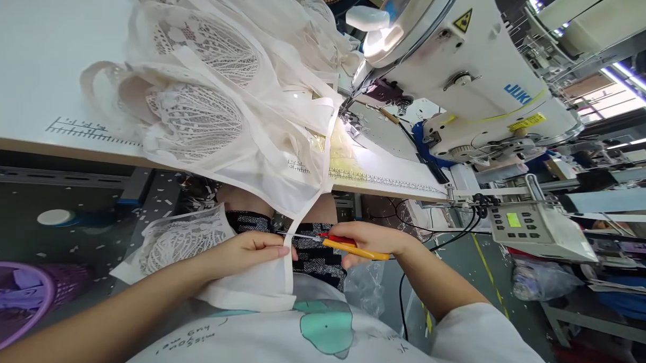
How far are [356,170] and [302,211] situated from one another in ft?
0.491

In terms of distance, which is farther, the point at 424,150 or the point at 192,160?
the point at 424,150

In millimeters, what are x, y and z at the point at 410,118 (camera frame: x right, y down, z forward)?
(265, -256, 505)

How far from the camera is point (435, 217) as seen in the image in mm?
995

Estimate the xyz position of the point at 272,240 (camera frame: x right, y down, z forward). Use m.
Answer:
(-0.066, 0.102, 0.223)

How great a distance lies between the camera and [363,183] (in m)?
0.312

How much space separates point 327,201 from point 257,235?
0.936ft

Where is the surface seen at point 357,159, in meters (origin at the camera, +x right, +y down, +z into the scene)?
(0.068, -0.059, 0.331)

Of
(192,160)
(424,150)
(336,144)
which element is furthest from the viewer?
(424,150)

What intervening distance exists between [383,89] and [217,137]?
24.1 centimetres

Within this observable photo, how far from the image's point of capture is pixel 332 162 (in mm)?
297

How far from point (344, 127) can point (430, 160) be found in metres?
0.267

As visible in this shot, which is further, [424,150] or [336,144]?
[424,150]

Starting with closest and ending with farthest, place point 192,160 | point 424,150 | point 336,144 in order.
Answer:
point 192,160 < point 336,144 < point 424,150

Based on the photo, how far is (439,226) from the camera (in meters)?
0.993

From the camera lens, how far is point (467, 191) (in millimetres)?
440

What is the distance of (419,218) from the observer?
36.80 inches

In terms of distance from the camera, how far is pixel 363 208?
1105 mm

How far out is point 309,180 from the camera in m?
0.262

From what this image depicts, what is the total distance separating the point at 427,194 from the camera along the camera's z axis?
39.1 cm

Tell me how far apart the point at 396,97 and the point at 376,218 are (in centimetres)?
90.6

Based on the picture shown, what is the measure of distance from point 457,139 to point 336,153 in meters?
0.288
